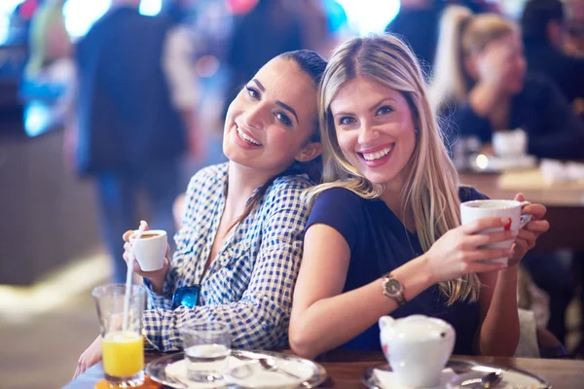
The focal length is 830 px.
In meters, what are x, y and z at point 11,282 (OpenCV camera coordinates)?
(-1.65, 0.52, 4.86)

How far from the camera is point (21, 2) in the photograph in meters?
7.25

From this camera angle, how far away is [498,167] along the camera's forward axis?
137 inches

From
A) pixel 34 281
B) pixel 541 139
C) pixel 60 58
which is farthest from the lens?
pixel 60 58

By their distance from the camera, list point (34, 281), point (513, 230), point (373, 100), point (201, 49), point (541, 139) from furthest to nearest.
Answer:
point (201, 49) > point (34, 281) > point (541, 139) > point (373, 100) > point (513, 230)

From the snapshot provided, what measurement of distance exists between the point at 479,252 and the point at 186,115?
11.5 ft

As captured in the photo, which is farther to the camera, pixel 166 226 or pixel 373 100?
pixel 166 226

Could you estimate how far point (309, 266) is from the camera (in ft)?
5.26

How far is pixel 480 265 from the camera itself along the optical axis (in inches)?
56.7

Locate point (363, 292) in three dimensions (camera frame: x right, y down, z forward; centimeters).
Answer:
(13, 18, 154)

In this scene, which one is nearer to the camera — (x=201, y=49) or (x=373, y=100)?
(x=373, y=100)

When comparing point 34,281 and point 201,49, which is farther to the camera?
point 201,49

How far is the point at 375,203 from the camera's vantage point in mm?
1775

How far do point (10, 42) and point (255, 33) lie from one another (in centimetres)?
225

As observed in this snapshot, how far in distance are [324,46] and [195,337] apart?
467 cm

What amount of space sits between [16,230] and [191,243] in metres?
3.23

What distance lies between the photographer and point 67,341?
4.00 meters

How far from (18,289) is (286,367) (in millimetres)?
3727

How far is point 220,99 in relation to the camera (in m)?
7.36

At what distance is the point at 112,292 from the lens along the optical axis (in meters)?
1.51

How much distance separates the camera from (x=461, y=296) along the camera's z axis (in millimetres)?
1759

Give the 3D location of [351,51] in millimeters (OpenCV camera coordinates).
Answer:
(127, -306, 1759)

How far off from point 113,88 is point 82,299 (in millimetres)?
1206
